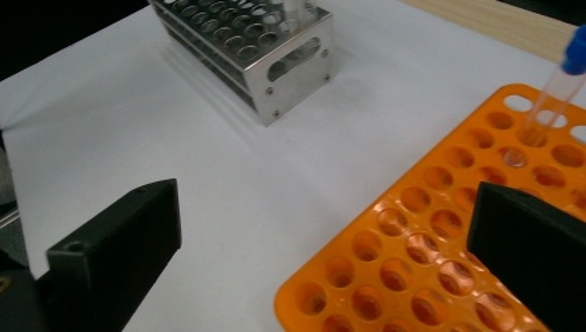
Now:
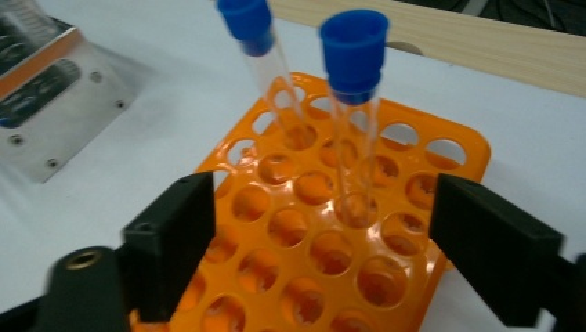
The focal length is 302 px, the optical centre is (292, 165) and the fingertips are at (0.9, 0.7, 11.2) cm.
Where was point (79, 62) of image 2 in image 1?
[321, 40]
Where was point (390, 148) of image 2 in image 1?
out of view
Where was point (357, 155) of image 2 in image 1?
out of view
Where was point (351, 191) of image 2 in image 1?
out of view
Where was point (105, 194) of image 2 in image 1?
[319, 145]
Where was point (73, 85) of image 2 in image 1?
[311, 56]
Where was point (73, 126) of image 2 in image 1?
[298, 88]
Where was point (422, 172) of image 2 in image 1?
out of view
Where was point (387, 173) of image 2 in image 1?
out of view
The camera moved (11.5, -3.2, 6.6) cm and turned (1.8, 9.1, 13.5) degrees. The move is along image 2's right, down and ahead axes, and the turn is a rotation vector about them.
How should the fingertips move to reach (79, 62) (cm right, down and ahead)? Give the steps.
Same point in image 1: (321, 40)
Lens distortion: small
Without the rotation = (321, 40) rotated by (-1.8, -9.1, -13.5) degrees = (245, 53)
Parallax in x = 245 - 79 = 166 px
Pixels from centre = 245 - 292 = -47 px
Depth = (focal length · move right - pixels from centre · move ahead) / parallax = (302 · 11.5 - (-47) · 6.6) / 166 = (3473 - (-310.2)) / 166 = 3783.2 / 166 = 22.8 cm
Right of the camera ≈ -16.3 cm
Down from the camera ≈ -7.9 cm
Offset = (right, down, depth) - fingertips = (-16.3, -7.9, 22.8) - (0.9, 0.7, 11.2) = (-17.2, -8.6, 11.6) cm
Would closing now pinch that exact spot? no
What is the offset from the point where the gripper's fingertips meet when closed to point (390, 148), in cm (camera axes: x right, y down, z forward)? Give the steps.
Same point in image 1: out of view, so can't triangulate
Depth ≈ 14.7 cm
Right of the camera = (x - centre x) · depth / focal length = (390 - 292) · 14.7 / 302 = 4.8 cm
Down from the camera = (y - centre y) · depth / focal length = (148 - 165) · 14.7 / 302 = -0.8 cm
Offset = (right, down, depth) - fingertips = (4.8, -0.8, 14.7) - (0.9, 0.7, 11.2) = (3.9, -1.5, 3.5) cm
Would closing now pinch that exact spot? no
